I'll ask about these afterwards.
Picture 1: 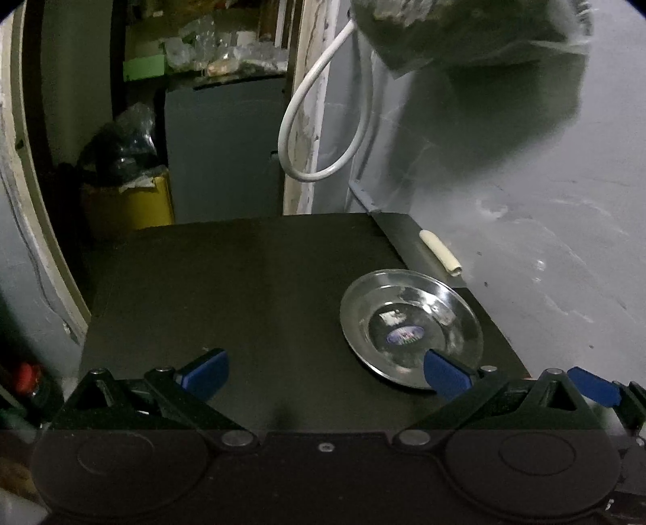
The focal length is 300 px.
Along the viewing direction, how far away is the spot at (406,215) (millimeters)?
Looks like 495 mm.
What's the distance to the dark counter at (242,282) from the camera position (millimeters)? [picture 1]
Roughly 335 mm from the viewpoint.
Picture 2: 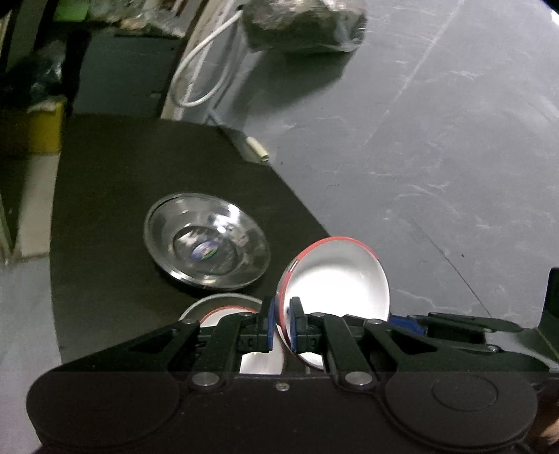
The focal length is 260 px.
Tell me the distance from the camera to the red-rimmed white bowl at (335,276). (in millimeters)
Maybe 186 mm.
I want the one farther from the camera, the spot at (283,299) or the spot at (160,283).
The spot at (160,283) is the farther one.
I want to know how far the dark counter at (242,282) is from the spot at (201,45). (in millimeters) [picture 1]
The distance is about 1670 mm.
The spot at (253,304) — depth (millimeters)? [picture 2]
I'd estimate 242 mm.
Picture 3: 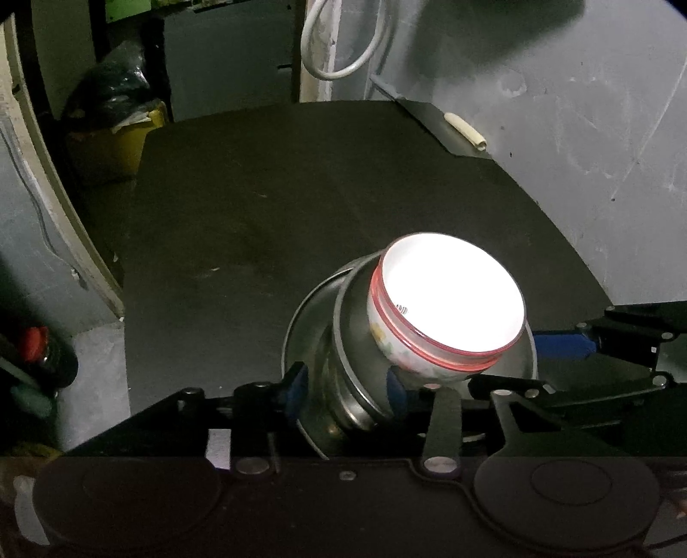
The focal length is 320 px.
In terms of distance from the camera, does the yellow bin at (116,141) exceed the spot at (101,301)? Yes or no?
yes
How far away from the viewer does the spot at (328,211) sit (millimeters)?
It's about 292 mm away.
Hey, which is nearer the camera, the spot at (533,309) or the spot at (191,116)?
The spot at (533,309), it seems.
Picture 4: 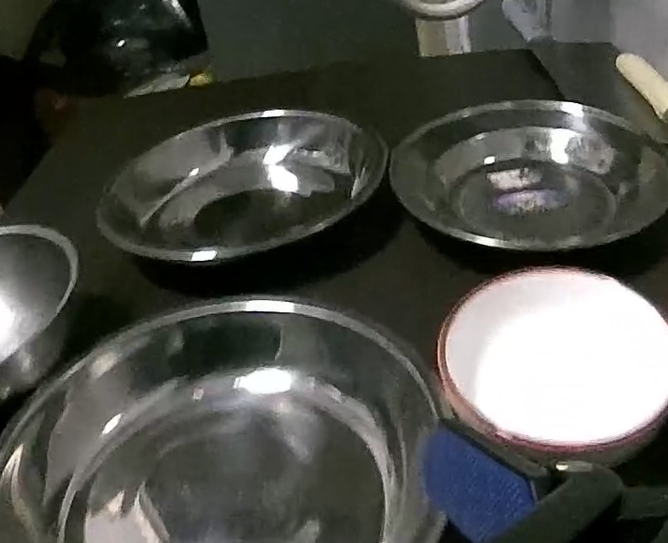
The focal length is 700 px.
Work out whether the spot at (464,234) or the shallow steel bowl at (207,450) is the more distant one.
The spot at (464,234), by depth.
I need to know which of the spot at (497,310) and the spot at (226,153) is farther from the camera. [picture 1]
The spot at (226,153) is deeper.
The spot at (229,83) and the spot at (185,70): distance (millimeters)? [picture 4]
Roughly 1180 mm in a straight line.
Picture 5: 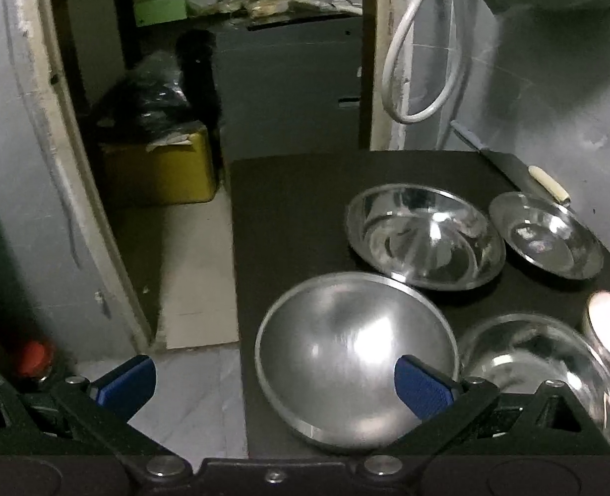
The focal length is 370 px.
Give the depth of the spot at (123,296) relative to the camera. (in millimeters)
I'd estimate 936 mm.
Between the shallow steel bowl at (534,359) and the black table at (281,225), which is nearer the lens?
The closer one is the shallow steel bowl.
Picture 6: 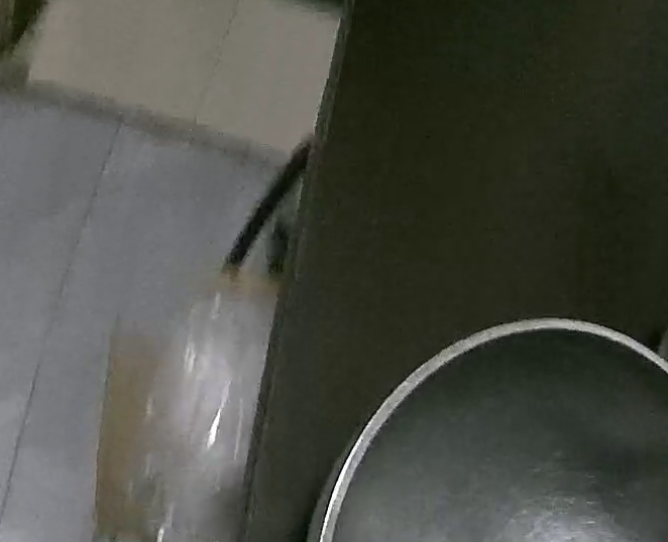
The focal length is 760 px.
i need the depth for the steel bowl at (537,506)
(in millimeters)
It's roughly 183 mm from the lens.
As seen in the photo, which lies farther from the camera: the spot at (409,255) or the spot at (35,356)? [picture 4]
The farther one is the spot at (409,255).
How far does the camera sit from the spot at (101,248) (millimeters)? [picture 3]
About 794 mm.
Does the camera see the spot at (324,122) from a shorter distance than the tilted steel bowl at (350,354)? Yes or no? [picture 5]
no
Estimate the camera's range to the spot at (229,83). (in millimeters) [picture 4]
Looks like 571 mm.
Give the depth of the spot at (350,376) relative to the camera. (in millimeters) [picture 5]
About 237 mm.
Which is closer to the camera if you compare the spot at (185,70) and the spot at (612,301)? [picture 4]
The spot at (612,301) sits closer.
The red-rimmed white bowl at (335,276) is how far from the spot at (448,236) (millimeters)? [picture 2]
roughly 287 mm
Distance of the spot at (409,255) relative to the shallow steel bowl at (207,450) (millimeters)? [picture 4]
Best guess: 147 mm.
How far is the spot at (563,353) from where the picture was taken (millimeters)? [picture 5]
I'd estimate 234 mm.
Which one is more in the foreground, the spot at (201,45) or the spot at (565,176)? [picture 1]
The spot at (565,176) is closer.
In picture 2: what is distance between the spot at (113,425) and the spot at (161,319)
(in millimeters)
Estimated: 225 mm.
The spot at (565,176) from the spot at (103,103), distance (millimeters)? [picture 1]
They're about 1954 mm apart.
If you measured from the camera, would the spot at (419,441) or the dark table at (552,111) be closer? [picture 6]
The spot at (419,441), I think.
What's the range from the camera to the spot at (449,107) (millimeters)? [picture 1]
The camera is 358 mm from the spot at (449,107).
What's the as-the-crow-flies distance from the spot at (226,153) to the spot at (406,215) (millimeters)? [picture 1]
708 mm or so.
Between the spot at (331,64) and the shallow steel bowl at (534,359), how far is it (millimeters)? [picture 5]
Somewhere around 1009 mm.
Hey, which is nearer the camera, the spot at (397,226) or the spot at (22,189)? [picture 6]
It looks like the spot at (397,226) is nearer.
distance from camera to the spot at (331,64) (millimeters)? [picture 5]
About 1020 mm.
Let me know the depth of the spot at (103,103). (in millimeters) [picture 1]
1117 mm, roughly.
